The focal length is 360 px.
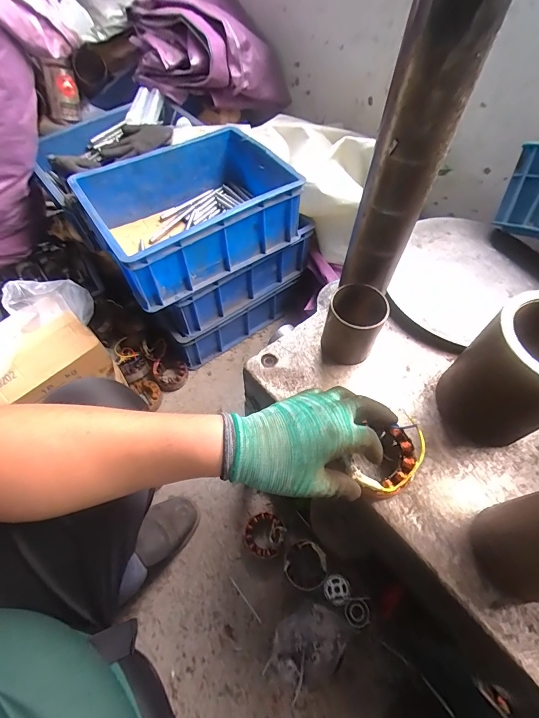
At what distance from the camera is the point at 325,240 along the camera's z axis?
0.90 m

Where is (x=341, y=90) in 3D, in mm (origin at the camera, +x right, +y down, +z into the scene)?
(199, -737, 988)

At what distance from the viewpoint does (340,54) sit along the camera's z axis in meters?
0.93

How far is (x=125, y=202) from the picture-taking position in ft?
2.76

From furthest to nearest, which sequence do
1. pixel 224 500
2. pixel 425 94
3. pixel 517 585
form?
pixel 224 500
pixel 517 585
pixel 425 94

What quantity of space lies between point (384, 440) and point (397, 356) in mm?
128

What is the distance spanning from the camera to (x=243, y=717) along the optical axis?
621 mm

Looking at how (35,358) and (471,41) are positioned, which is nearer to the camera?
(471,41)

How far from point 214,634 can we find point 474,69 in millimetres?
889

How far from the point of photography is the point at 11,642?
0.956 ft

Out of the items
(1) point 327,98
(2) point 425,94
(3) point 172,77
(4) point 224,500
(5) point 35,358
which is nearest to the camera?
(2) point 425,94

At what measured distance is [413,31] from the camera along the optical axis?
0.878 feet

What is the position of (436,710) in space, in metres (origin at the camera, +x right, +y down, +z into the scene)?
(0.281, 0.592, 0.605)

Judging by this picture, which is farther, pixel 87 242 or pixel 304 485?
pixel 87 242

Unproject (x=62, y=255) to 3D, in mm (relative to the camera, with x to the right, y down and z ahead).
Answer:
(-601, -301, 1048)

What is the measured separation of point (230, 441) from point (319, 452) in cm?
8.1

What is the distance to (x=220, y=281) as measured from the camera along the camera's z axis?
78.3 cm

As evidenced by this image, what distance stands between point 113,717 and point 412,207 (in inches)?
20.63

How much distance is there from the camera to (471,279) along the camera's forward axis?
1.804 feet

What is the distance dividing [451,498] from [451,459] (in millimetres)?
46

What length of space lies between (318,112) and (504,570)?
1.23 metres

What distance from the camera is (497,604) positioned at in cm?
35.0

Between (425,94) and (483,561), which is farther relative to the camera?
(483,561)
